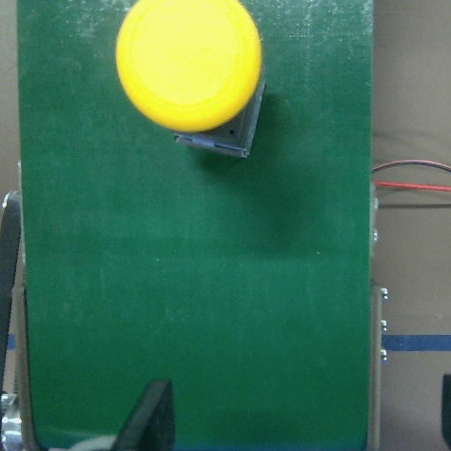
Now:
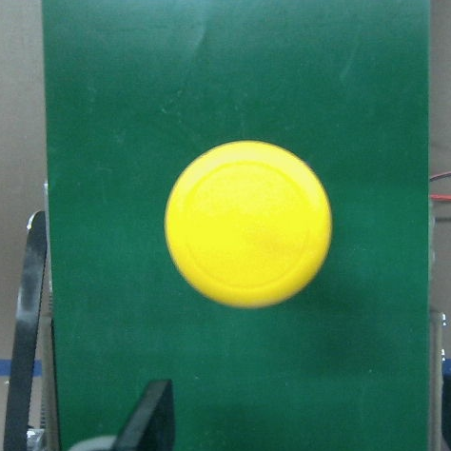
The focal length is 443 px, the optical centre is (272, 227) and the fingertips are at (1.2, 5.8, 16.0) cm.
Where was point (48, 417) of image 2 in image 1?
[20, 383]
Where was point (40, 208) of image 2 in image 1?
[15, 186]
